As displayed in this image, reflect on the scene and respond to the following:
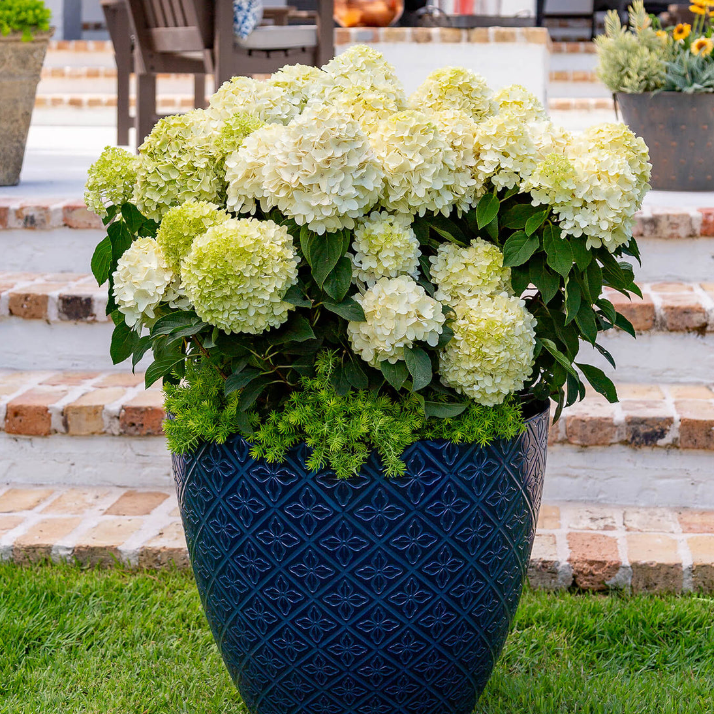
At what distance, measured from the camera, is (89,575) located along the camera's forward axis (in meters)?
3.79

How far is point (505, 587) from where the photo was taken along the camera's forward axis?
269 cm

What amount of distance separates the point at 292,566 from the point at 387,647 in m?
0.18

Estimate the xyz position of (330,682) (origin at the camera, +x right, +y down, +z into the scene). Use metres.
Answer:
(-0.04, 0.44, 2.61)

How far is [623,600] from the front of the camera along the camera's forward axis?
3648mm

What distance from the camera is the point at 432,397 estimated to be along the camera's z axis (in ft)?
8.26

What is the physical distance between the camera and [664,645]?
10.9 ft

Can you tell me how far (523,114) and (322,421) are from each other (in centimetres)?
52

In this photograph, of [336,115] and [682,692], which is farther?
[682,692]

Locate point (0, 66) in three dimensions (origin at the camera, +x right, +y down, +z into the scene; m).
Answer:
(-1.19, -0.97, 6.46)

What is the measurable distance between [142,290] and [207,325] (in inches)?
3.7

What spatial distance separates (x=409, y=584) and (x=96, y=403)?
208 centimetres

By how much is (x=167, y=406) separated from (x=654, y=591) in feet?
4.45

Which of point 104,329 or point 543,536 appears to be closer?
point 543,536

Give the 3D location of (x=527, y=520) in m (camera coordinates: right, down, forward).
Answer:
(0.24, 0.23, 2.72)

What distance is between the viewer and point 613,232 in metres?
2.43

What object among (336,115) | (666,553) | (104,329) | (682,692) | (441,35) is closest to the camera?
(336,115)

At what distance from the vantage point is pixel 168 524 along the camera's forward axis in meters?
4.08

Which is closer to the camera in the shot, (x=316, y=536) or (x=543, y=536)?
(x=316, y=536)

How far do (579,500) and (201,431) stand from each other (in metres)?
1.93

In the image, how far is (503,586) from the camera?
268 cm

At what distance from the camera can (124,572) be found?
3844mm

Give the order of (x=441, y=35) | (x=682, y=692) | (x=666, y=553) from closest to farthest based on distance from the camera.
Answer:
(x=682, y=692) < (x=666, y=553) < (x=441, y=35)
